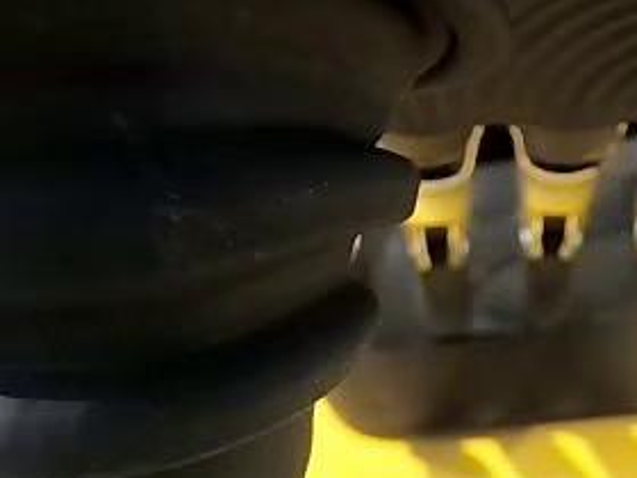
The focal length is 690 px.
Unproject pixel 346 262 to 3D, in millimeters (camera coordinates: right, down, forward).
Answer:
(3, 2, 70)

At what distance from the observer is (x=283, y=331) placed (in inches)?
2.50

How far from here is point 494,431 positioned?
0.184 m

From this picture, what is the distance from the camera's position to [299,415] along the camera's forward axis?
6.9 centimetres

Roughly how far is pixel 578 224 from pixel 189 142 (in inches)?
4.25

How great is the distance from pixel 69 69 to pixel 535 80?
0.058 m

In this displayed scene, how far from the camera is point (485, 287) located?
0.566 ft

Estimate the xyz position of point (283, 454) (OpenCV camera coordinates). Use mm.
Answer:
(-4, 21, 68)

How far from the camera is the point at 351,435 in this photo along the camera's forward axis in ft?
0.643

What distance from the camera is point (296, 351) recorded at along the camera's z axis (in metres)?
0.063

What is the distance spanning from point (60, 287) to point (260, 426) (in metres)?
0.019

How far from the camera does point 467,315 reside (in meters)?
0.175

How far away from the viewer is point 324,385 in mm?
66

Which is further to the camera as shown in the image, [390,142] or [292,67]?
[390,142]

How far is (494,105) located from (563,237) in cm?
5.8

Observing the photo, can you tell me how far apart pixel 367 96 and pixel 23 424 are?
40mm

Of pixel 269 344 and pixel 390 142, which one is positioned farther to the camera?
pixel 390 142

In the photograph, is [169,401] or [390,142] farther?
[390,142]

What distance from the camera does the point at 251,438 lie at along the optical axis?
0.205 ft

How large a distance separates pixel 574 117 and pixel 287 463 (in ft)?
0.202

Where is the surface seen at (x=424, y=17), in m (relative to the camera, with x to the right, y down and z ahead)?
(0.010, -0.020, 0.067)
